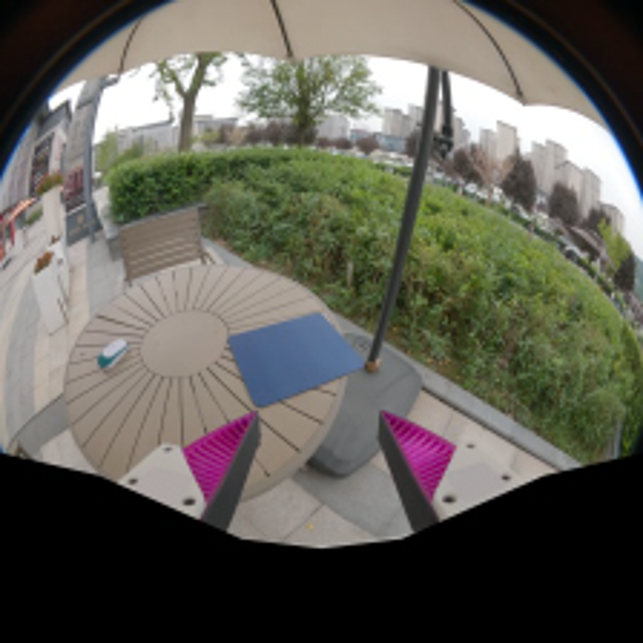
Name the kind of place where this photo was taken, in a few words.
An outdoor patio in a city
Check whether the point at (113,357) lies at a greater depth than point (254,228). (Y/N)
N
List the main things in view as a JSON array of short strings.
["round slatted table", "blue rectangular mat", "small white and teal object", "slatted chair", "parasol", "parasol pole and base", "green hedge", "trees", "tall buildings", "planters", "gripper fingers"]
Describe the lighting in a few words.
Soft, overcast daylight
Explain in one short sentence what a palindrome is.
A palindrome is a word or phrase that reads the same forwards and backwards.
